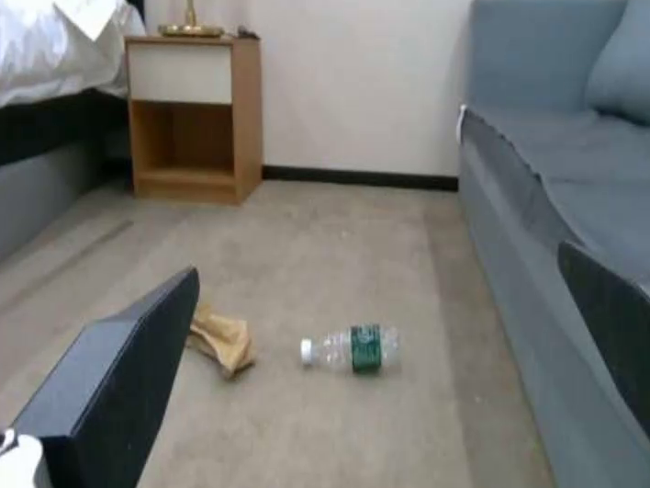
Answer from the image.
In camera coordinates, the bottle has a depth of 31.9 inches.
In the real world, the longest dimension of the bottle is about 7.2 inches.
